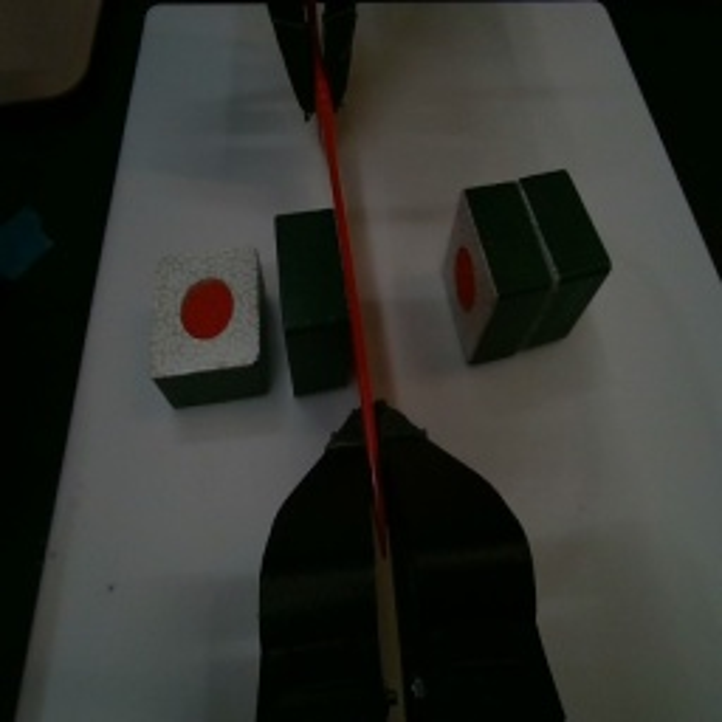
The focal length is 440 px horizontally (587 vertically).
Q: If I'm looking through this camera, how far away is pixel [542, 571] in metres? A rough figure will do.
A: 0.14
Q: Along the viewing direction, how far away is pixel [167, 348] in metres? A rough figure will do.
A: 0.14
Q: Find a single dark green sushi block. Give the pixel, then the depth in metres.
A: [306, 308], 0.13 m
